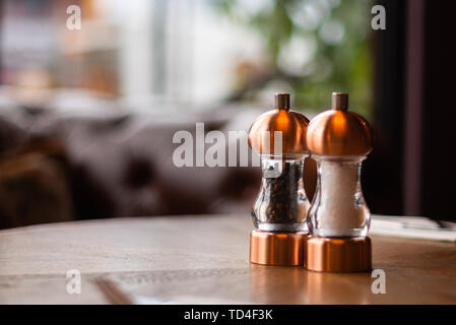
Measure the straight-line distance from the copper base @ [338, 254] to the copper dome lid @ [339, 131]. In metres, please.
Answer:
0.101 metres
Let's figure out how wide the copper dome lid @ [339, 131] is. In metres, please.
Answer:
0.052 metres
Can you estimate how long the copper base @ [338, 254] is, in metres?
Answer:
0.054 metres
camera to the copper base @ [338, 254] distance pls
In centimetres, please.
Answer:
76.9 centimetres
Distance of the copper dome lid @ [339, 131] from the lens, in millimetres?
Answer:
759 millimetres
